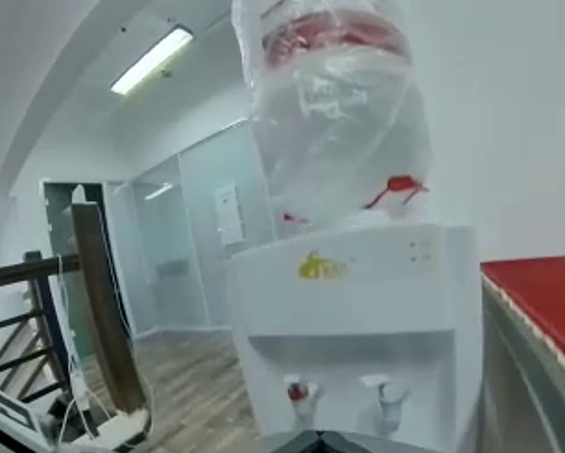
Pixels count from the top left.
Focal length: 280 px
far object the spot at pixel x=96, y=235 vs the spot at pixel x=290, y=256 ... spot at pixel x=96, y=235
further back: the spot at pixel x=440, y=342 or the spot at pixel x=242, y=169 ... spot at pixel x=242, y=169
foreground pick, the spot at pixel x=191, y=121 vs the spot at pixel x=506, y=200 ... spot at pixel x=506, y=200
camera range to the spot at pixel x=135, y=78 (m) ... 3.18
